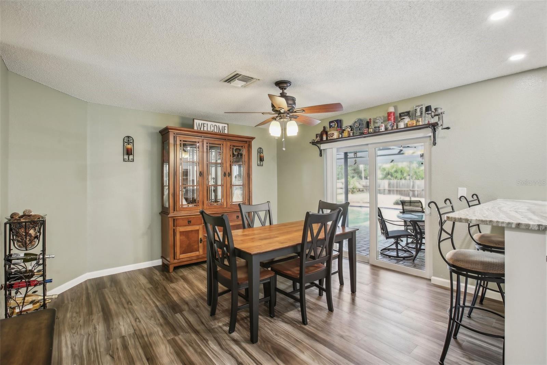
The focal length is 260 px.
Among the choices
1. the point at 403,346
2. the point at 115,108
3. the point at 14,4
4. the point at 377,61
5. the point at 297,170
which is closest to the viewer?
the point at 14,4

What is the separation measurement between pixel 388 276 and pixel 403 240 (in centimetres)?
92

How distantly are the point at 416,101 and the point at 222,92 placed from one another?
2.59 meters

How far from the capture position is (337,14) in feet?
5.76

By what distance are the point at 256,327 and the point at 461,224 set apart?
2675 millimetres

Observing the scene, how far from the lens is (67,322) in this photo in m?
2.42

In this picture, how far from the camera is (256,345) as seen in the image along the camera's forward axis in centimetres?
207

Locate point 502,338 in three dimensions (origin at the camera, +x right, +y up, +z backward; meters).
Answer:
(1.76, -1.20, -1.98)

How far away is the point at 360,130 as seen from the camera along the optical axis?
4.06 m

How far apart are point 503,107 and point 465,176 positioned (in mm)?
828

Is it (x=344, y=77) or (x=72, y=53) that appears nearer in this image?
(x=72, y=53)

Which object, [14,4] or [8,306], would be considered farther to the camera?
[8,306]

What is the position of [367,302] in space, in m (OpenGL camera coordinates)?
(1.02, -1.30, -2.79)

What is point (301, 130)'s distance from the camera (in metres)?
5.13

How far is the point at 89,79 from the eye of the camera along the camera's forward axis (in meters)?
2.83

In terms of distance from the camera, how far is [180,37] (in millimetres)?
2029

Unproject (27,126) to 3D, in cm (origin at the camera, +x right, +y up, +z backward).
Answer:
(-266, 61, -278)

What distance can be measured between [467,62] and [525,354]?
2.40 metres

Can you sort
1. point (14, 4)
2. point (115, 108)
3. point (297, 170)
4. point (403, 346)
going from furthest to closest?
point (297, 170)
point (115, 108)
point (403, 346)
point (14, 4)

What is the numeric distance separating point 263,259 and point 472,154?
9.01ft

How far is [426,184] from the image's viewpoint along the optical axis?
3453mm

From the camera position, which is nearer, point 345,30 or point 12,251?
point 345,30

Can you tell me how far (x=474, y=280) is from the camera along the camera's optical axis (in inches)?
124
